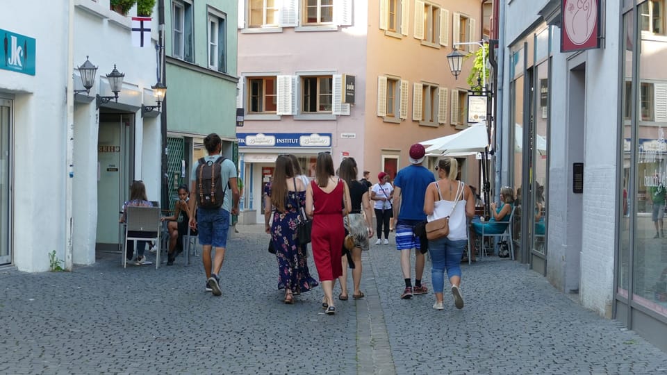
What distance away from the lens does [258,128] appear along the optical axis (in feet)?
129

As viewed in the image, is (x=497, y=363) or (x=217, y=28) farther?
(x=217, y=28)

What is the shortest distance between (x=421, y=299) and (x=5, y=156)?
19.4 feet

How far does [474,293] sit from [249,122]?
27298mm

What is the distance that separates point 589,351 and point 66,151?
9.02 m

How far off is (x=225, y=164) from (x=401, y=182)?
2147 millimetres

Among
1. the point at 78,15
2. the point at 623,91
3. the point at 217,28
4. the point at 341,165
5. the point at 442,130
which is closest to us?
the point at 623,91

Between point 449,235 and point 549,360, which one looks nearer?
point 549,360

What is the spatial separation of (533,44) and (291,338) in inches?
358

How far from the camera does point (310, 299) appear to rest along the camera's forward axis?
1217 cm

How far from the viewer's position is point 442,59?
43312 mm

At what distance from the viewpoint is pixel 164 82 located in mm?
20016

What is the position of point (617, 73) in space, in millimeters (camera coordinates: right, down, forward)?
(2794, -1118, 10117)

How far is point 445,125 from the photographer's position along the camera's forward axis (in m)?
43.9

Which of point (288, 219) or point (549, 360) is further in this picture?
point (288, 219)

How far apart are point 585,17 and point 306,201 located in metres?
3.61

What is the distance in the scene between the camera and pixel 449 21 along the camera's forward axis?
4397cm

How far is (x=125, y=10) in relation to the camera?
57.8ft

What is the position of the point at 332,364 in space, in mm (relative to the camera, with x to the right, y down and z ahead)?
(-8, 1366, 7910)

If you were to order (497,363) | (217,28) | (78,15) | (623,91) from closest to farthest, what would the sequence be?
(497,363), (623,91), (78,15), (217,28)

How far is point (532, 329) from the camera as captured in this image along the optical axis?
9.61 meters

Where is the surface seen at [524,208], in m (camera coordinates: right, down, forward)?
(3.16, 0.35, 16.97)

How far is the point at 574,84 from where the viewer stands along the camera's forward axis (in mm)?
13094
